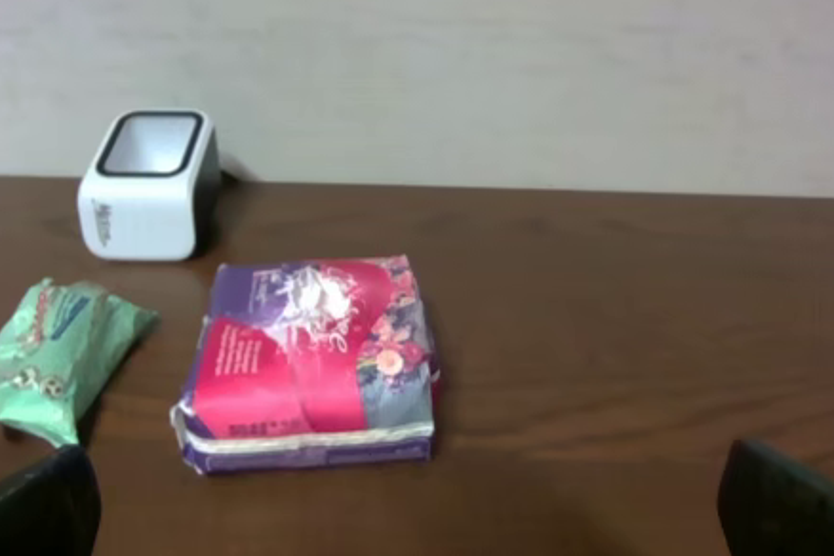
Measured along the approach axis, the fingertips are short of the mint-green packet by 18.5 centimeters.
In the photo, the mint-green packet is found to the left of the gripper.
